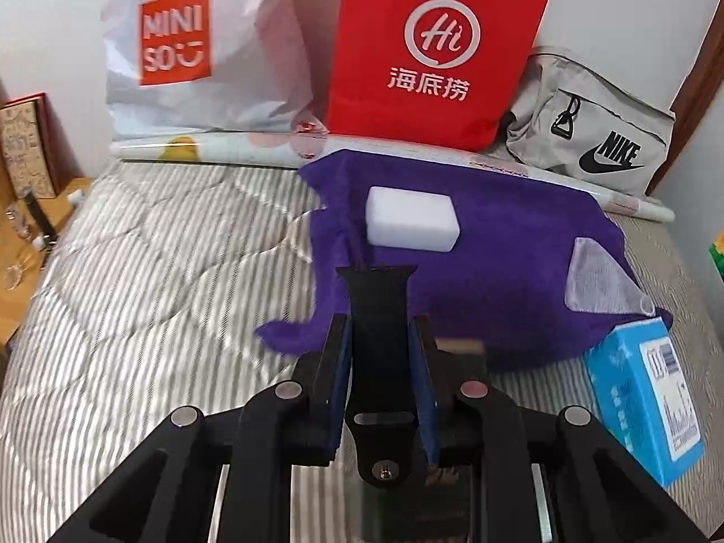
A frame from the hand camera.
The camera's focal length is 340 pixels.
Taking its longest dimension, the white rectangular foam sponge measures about 3 inches.
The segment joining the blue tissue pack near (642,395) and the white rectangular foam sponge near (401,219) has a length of 10 inches.
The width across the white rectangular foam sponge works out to 2 inches.
